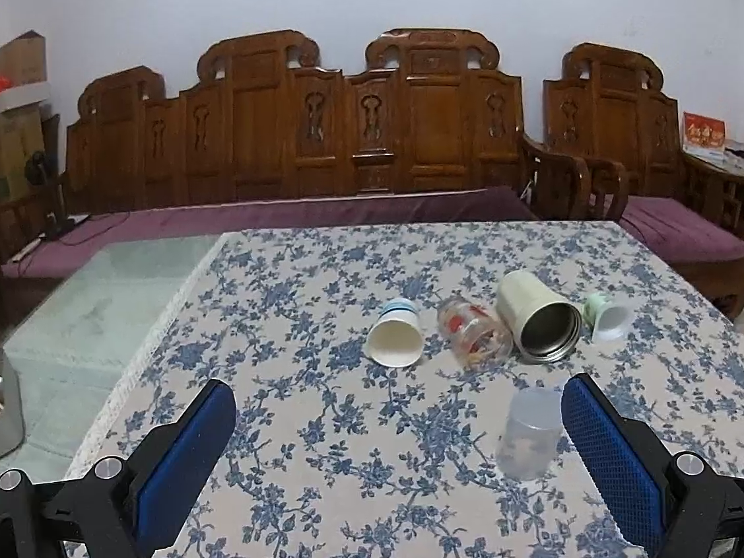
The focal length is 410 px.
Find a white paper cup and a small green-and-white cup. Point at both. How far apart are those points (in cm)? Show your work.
White paper cup: at (396, 334), depth ≈ 49.6 cm
Small green-and-white cup: at (607, 317), depth ≈ 52.5 cm
Difference in the image plane ≈ 30.2 cm
Depth difference = 52.5 - 49.6 = 2.9 cm
Total distance = √(difference in the image plane² + depth difference²) = √(30.2² + 2.9²) = 30.3 cm
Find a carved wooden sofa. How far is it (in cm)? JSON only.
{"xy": [335, 135], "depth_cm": 149.6}
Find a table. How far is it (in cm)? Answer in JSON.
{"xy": [335, 478], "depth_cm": 35.4}
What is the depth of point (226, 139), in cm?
148.2
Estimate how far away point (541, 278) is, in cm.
70.8
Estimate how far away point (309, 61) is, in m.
1.421
